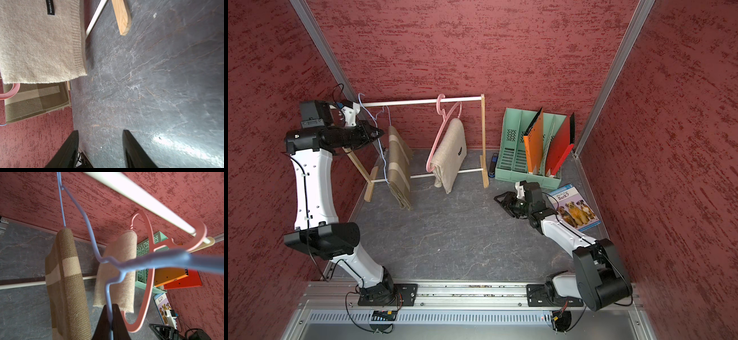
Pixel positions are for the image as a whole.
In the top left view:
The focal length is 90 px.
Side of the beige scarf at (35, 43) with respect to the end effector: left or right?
left

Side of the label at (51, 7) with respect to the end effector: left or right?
left

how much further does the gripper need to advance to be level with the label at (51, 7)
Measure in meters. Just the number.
0.256

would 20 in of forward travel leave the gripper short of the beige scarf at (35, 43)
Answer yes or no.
no

